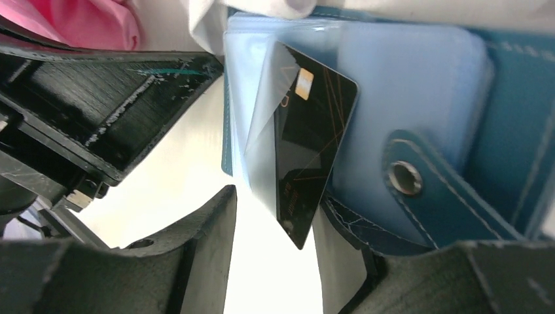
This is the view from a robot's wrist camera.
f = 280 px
With respect to the fingers, the dark credit card is located on the right.
Relative to the jaws, the side-to-side position of the pink cloth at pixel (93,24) is thirteen centimetres left.
Looking down the gripper's axis, the fingertips are behind the pink cloth by twelve centimetres.
